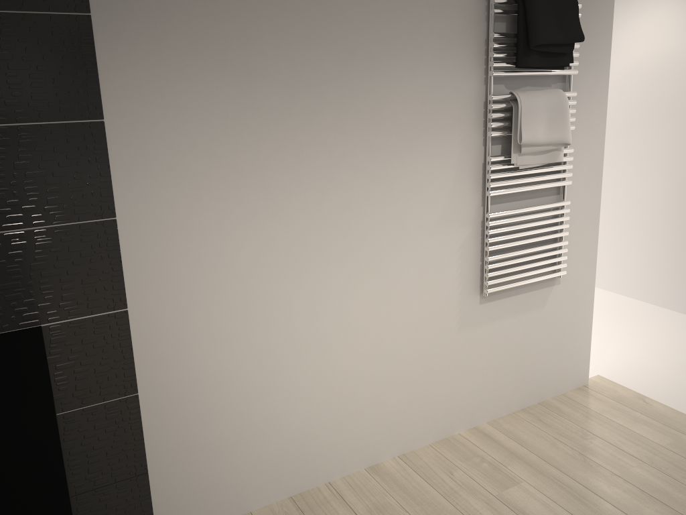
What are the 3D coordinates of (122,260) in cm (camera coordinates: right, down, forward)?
(-65, 7, 176)

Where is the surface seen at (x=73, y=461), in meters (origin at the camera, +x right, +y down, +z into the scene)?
(-0.82, 0.68, 1.80)

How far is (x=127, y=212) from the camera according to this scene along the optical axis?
68.6 inches

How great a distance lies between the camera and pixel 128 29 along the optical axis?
1652 millimetres

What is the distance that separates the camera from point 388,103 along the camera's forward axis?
82.9 inches

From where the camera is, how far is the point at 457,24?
7.18ft

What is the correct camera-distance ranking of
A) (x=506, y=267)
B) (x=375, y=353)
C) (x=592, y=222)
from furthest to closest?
(x=592, y=222), (x=506, y=267), (x=375, y=353)

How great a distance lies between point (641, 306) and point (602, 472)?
206 centimetres

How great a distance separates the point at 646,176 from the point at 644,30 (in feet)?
3.08

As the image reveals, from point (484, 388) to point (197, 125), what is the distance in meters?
1.68

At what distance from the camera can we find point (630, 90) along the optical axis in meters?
3.96

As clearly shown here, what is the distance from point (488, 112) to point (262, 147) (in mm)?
943

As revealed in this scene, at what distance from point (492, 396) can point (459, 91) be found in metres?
1.35

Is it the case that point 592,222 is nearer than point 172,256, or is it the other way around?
point 172,256

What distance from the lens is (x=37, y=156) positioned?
5.24 ft

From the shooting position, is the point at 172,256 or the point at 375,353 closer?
the point at 172,256

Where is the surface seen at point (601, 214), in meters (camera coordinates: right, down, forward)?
(1.87, -0.17, 4.30)

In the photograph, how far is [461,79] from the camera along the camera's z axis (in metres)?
2.24

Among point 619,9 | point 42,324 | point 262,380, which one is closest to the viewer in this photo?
point 42,324

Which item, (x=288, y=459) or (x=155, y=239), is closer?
(x=155, y=239)

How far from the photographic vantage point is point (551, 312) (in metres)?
2.75

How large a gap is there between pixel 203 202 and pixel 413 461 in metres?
1.37

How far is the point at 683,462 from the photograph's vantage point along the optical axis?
2.34m
